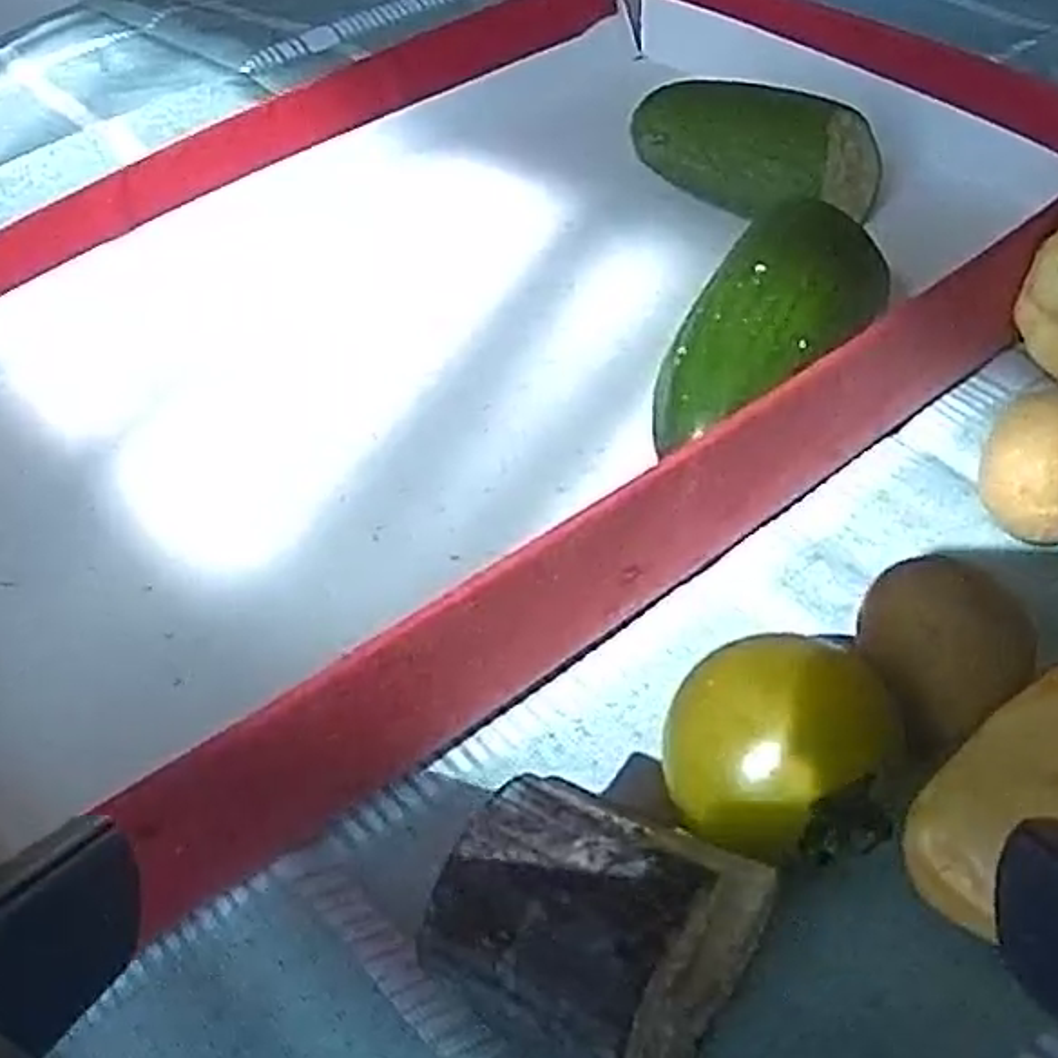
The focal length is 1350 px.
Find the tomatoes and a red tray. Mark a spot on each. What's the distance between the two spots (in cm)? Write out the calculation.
Tomatoes: at (781, 749), depth ~ 18.1 cm
Red tray: at (328, 767), depth ~ 19.9 cm
Difference in the image plane ~ 6.6 cm
Depth difference = 19.9 - 18.1 = 1.8 cm
Total distance = sqrt(difference in the image plane**2 + depth difference**2) = sqrt(6.6**2 + 1.8**2) = 6.8 cm
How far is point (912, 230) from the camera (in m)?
0.324
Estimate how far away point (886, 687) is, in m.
0.200
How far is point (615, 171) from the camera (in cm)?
36.4
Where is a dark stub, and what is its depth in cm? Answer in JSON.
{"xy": [591, 948], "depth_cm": 15.8}
